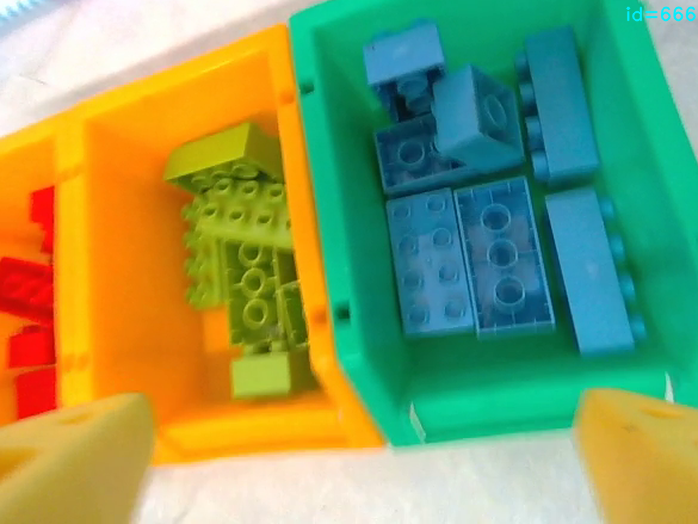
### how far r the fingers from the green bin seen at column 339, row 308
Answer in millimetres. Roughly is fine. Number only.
73

